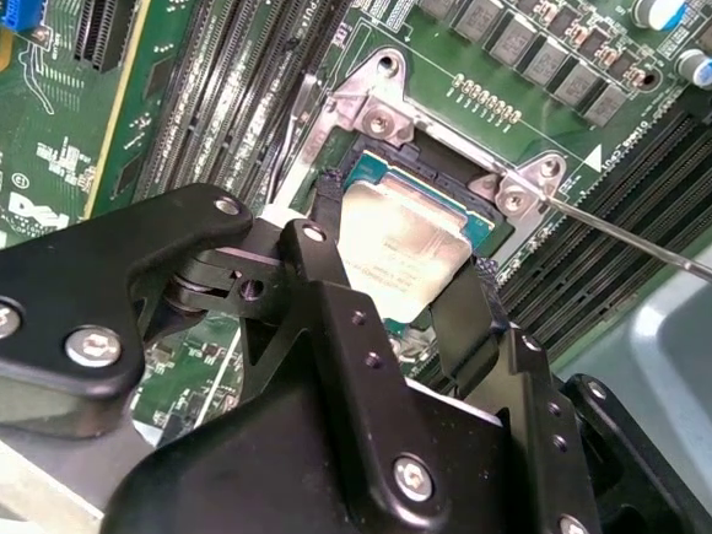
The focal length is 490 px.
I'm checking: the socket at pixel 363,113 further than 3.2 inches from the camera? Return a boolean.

True

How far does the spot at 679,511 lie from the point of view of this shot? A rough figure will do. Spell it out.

Three inches.

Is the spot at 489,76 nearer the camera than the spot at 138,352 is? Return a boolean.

False

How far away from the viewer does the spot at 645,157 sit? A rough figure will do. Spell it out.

Five inches.

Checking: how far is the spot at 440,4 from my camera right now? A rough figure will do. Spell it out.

Four inches.

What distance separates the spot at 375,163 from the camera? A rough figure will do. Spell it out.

Five inches.

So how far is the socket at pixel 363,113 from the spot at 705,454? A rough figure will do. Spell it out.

Five inches.

